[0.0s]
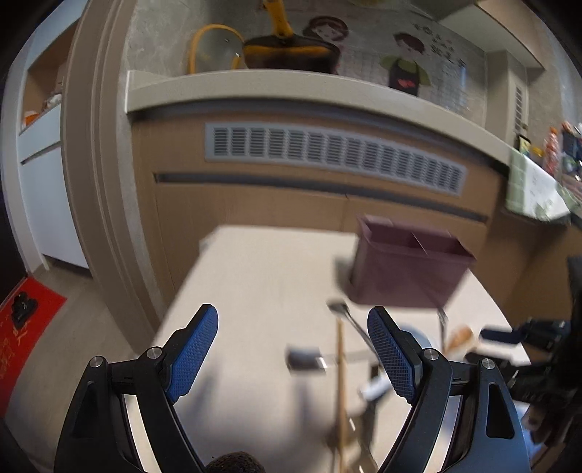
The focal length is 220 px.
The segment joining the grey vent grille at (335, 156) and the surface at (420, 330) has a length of 34.4 centimetres.
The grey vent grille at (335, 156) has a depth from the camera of 41.1 centimetres.
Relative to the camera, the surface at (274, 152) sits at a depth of 41.2 centimetres.
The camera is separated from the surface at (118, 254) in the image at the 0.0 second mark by 40.4 centimetres.
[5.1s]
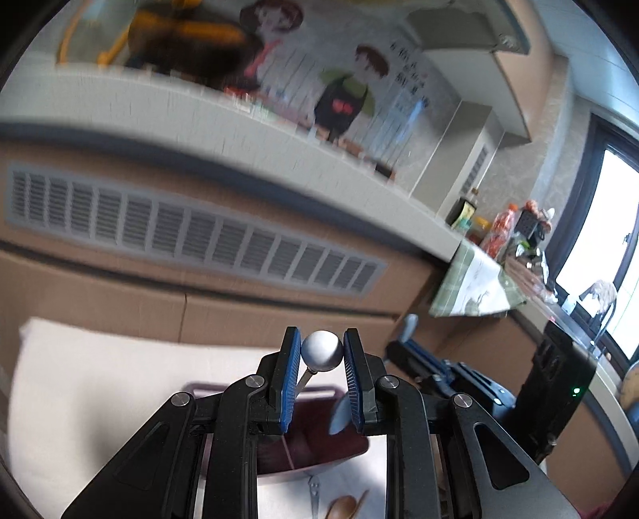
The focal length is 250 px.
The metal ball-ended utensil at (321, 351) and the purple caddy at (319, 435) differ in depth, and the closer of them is the metal ball-ended utensil.
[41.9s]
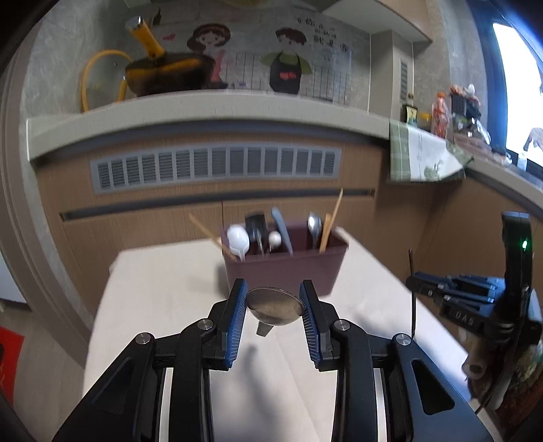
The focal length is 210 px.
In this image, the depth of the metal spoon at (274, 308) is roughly 10.6 centimetres.
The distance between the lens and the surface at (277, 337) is 27.2 centimetres.
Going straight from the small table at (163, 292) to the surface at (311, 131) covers 45.3 centimetres.
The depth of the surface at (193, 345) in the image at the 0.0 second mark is 8.1 centimetres.
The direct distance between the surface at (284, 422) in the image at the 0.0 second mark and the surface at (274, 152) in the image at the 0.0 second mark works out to 42.8 centimetres.
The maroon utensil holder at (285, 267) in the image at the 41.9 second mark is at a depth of 28.7 centimetres.
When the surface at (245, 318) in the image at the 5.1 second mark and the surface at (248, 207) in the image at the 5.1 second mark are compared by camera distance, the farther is the surface at (245, 318) in the image at the 5.1 second mark.
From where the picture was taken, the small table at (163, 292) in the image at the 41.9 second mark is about 32.3 centimetres away.
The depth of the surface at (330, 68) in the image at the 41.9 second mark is 83.7 centimetres.
